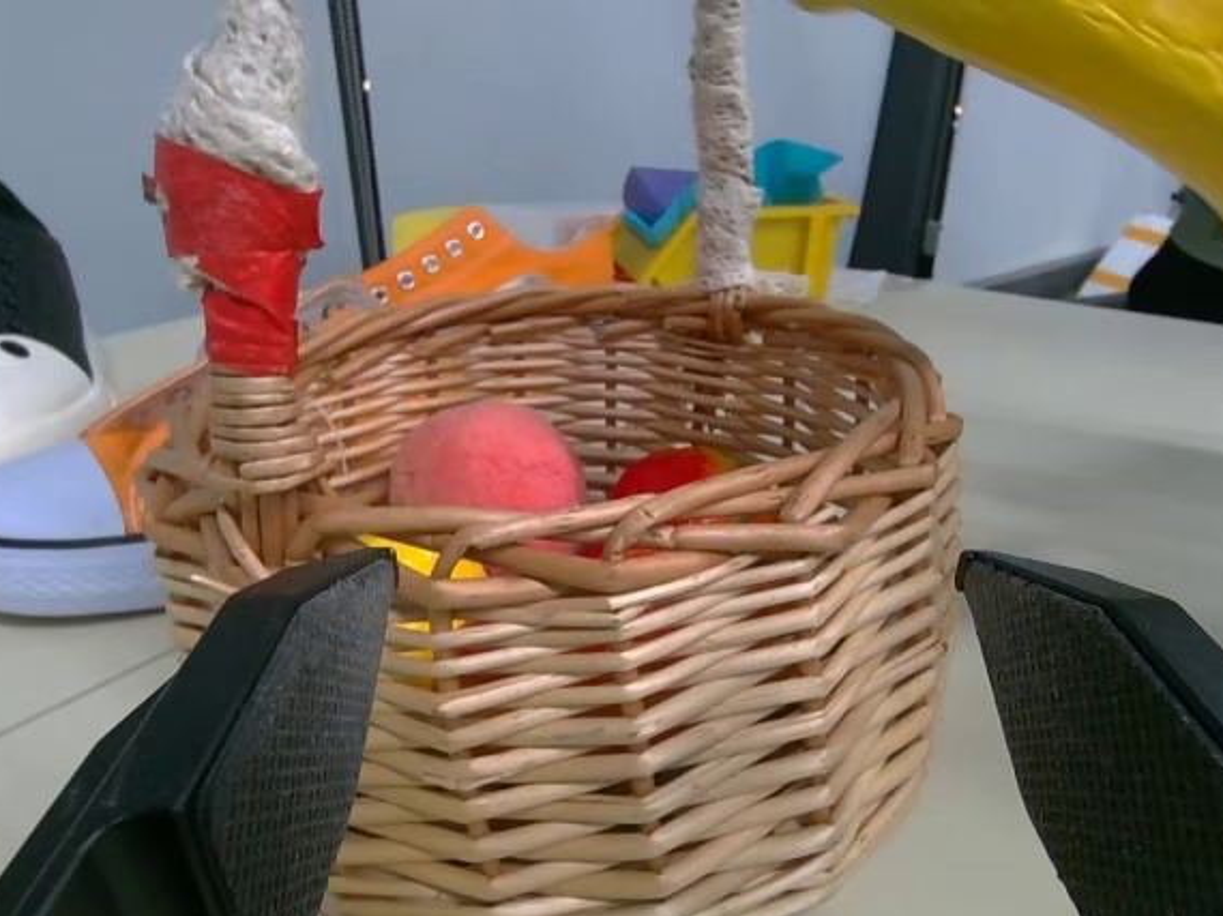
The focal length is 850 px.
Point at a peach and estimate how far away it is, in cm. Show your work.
Pixel: (485, 460)
Edges: (397, 451), (575, 458)
Size in pixels = √((575 - 397)² + (458 - 451)²) = 178 px
Physical size ≈ 5.7 cm
Depth = focal length · physical size / size in pixels = 850 · 5.7 / 178 = 27.2 cm
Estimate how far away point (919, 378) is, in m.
0.186
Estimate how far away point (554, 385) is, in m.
0.299
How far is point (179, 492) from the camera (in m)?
0.159
